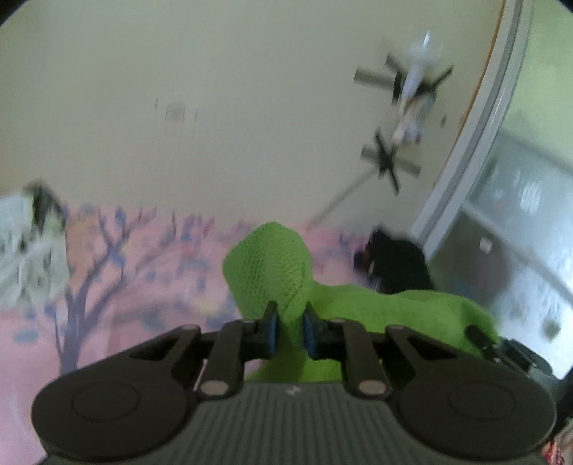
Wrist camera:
[INFO] closer: pixel (x=457, y=265) or pixel (x=350, y=280): Pixel (x=350, y=280).
[INFO] pixel (x=322, y=246) depth value: 27.0 inches.
[INFO] distance camera to pixel (x=364, y=357): 2.7 inches.
[INFO] est. distance pixel (x=439, y=154) to pixel (x=452, y=191): 5.1 inches.
[INFO] sensor-to-pixel (x=452, y=191) distance: 29.2 inches.
